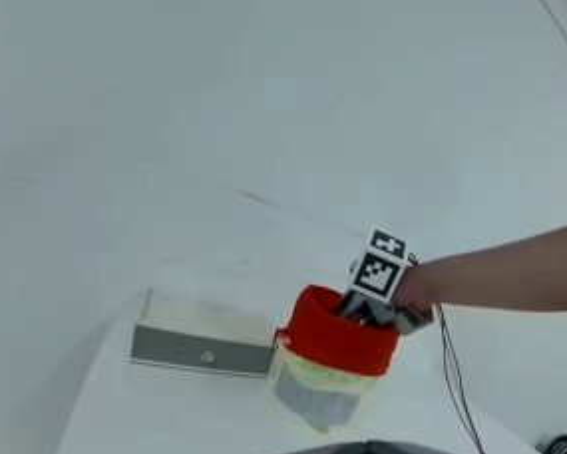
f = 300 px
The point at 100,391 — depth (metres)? 0.356 m.
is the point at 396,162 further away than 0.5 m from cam Yes.
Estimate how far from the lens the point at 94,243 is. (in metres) 0.555 m.
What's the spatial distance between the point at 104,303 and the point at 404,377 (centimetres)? 73.4 cm.
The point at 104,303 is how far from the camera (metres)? 0.566 m.
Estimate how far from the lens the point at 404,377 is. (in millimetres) 687 mm.
